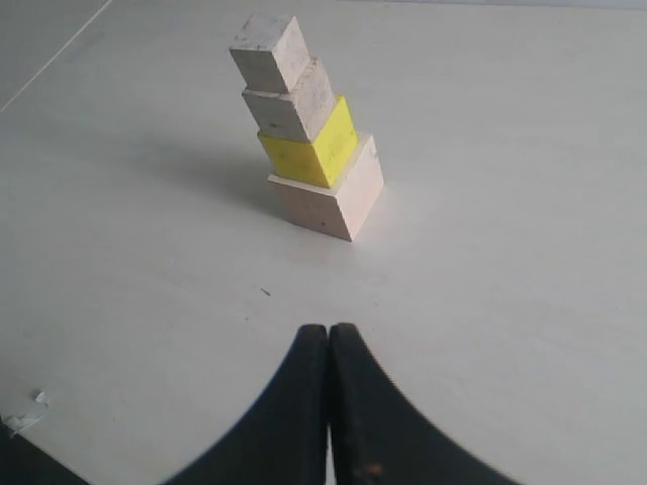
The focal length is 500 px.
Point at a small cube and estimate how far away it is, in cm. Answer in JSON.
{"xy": [268, 51], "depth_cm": 34.9}
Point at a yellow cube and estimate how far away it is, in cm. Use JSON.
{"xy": [315, 164], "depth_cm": 43.8}
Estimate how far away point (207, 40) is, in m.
0.827
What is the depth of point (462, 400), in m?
0.407
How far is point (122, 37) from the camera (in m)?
0.910
